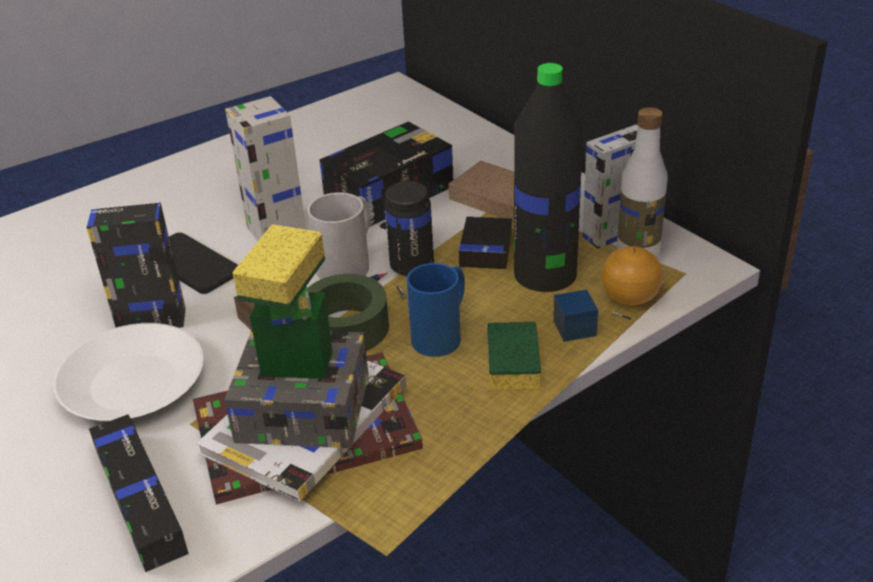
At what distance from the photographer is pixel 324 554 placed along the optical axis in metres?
2.06

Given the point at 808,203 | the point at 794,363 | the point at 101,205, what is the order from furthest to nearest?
1. the point at 808,203
2. the point at 794,363
3. the point at 101,205

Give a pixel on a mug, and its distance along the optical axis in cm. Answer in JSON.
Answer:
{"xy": [435, 308], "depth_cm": 130.3}

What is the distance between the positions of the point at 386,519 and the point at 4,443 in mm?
482

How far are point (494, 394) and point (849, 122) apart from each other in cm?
247.7

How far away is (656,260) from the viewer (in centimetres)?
138.9

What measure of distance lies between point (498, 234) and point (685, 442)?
562mm

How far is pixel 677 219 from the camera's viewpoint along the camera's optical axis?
1.60 m

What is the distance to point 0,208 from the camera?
123.68 inches

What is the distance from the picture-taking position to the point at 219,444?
1.19 m

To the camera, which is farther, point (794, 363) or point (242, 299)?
point (794, 363)

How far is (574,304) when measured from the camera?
53.25 inches

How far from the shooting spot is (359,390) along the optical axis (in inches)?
47.95

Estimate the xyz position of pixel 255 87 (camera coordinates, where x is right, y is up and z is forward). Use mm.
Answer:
(-628, 707, 3679)

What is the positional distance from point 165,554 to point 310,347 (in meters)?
0.26

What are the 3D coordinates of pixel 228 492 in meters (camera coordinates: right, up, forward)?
(-0.228, -0.221, 1.162)

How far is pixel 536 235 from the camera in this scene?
139.7 centimetres

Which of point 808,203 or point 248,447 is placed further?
point 808,203
